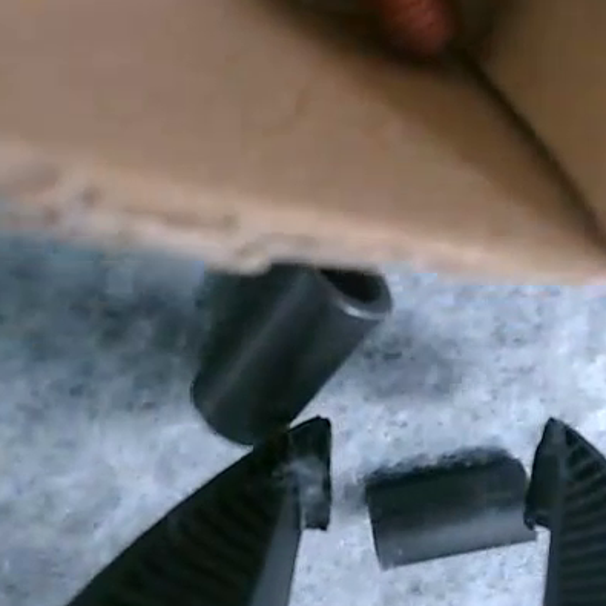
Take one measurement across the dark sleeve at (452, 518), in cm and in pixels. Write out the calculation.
Physical size: about 1.9 cm
Endpoints: (441, 459), (459, 554)
Size in pixels = sqrt((459 - 441)^2 + (554 - 459)^2) = 97 px
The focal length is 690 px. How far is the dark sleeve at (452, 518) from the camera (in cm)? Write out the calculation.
Distance from the camera = focal length * physical size / size in pixels = 690 * 1.9 / 97 = 13.5 cm
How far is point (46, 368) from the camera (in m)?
0.117
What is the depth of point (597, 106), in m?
0.065
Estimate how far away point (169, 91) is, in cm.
5.8
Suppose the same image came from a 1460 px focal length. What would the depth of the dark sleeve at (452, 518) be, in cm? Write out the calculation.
Distance from the camera = focal length * physical size / size in pixels = 1460 * 1.9 / 97 = 28.6 cm
